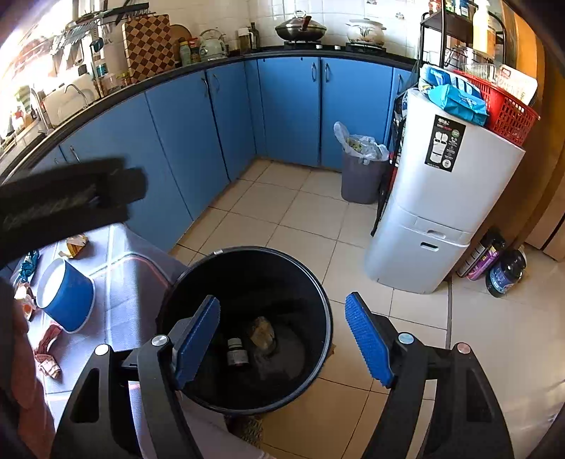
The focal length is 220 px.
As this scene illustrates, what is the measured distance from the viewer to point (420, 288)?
0.755 meters

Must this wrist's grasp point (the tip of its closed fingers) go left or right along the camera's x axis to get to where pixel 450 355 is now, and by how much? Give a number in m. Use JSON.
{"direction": "right", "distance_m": 0.069}

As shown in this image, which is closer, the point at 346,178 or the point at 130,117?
the point at 130,117

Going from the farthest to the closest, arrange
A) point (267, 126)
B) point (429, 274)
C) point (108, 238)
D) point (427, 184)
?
point (267, 126)
point (429, 274)
point (427, 184)
point (108, 238)

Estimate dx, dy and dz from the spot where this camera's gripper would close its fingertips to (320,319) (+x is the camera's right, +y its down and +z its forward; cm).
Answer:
(4.8, 6.5, 13.0)

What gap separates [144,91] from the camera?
535 mm

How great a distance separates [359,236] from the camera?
3.298 feet

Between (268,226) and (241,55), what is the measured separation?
3.410ft

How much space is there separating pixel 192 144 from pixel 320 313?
3.113 ft

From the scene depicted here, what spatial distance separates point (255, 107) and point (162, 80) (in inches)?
27.49

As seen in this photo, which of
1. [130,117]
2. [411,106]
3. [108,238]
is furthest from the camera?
[130,117]

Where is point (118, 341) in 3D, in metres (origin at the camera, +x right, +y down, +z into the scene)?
(-0.159, 0.098, 0.148)

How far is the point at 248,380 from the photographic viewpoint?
1.231 ft

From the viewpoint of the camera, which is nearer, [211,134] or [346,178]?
[211,134]

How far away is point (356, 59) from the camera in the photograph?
29.76 inches

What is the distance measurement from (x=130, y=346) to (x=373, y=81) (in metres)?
1.272

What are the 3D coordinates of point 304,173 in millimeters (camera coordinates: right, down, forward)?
(143, -432, 1367)

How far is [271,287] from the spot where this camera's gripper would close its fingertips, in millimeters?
242

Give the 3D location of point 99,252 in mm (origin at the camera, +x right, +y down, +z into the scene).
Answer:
(-253, 18, 222)

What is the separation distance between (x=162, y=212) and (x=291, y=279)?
0.789m

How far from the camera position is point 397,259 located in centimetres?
70.4

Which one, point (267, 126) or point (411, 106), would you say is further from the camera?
point (267, 126)

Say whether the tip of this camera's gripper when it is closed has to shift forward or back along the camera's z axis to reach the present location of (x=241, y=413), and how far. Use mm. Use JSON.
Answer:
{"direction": "forward", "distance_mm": 32}

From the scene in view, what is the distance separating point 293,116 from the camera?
1.138 m

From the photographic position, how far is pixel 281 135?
1.276 meters

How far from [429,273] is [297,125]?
1.065 meters

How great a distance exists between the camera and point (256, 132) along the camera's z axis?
1.326m
